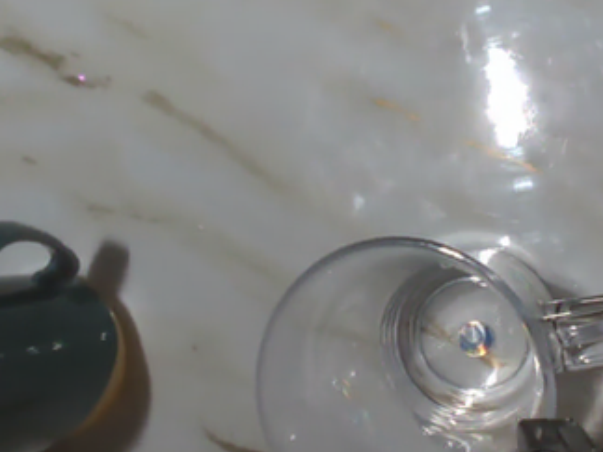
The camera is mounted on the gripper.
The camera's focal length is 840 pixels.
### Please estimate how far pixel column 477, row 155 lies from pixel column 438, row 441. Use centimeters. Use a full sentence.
Pixel column 438, row 441 lies at a distance from pixel column 477, row 155 of about 12.6 cm.

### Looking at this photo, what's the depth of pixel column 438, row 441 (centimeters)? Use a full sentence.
The z-distance from the camera to pixel column 438, row 441 is 35.6 cm.

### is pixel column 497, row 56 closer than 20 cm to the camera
no

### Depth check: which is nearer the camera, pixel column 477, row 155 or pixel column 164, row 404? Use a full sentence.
Between pixel column 477, row 155 and pixel column 164, row 404, the one closer to the camera is pixel column 477, row 155.

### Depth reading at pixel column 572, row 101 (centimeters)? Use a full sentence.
Pixel column 572, row 101 sits 34.9 cm from the camera.

